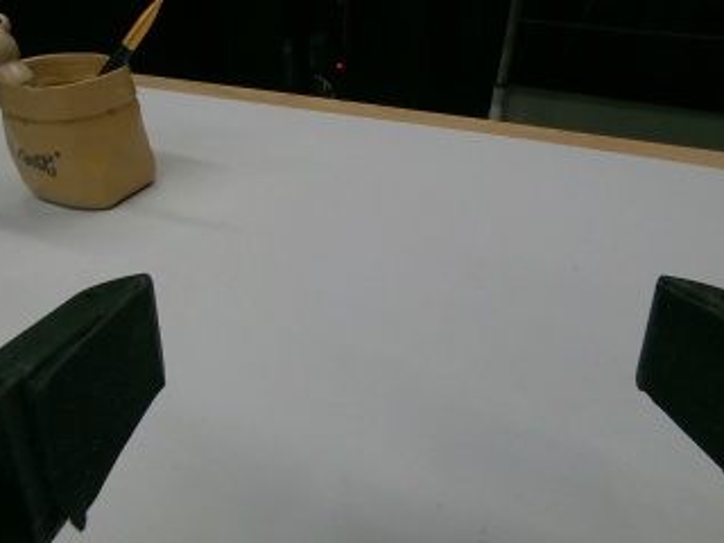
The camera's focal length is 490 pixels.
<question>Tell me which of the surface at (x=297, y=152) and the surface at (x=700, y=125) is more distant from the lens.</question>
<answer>the surface at (x=700, y=125)</answer>
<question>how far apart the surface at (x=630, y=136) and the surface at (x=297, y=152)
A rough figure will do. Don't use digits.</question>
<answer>one hundred forty-nine centimetres</answer>
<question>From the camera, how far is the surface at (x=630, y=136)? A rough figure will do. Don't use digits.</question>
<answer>one hundred fifty-three centimetres</answer>
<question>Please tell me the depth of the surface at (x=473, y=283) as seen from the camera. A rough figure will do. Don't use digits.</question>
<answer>twenty-four centimetres</answer>
